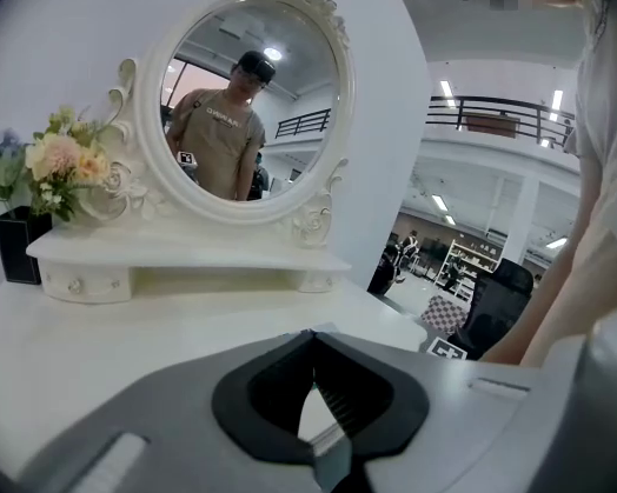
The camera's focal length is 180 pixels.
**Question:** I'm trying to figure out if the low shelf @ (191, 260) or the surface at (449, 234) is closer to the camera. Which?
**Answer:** low shelf @ (191, 260)

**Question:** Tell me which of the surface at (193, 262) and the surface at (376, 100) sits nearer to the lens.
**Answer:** surface at (193, 262)

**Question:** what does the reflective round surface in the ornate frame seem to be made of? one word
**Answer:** Glass

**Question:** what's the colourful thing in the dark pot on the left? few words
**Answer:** a bunch of flowers

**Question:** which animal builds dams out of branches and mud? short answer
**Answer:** the beaver

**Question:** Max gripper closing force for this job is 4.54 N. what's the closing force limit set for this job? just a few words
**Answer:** 4.54 N

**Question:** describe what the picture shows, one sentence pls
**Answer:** A gripper's view over a white dressing table with an ornate round mirror reflecting a person in a cap, flowers to the left, and a large bright room with shelving and a chair in the background.

